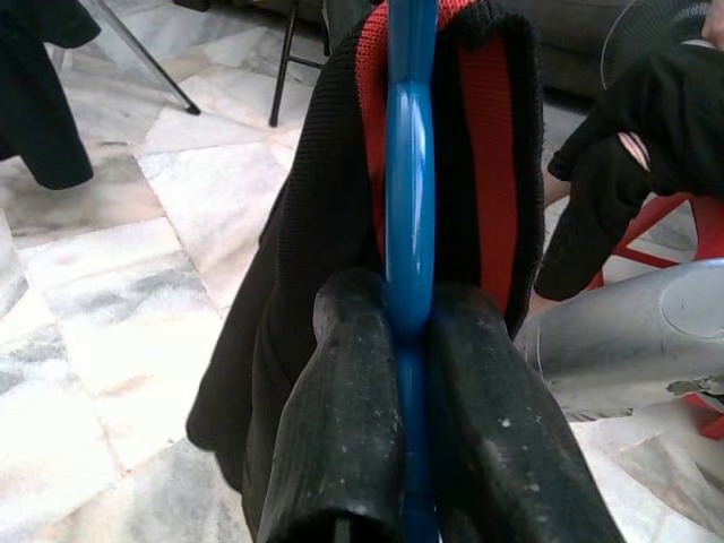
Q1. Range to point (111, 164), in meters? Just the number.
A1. 1.128

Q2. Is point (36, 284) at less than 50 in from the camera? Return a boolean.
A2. True

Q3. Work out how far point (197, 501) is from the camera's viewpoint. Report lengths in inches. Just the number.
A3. 29.9

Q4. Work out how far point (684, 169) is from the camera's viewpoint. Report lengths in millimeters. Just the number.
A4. 764

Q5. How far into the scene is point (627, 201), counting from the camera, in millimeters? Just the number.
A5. 827

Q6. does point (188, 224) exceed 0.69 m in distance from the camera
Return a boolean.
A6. True

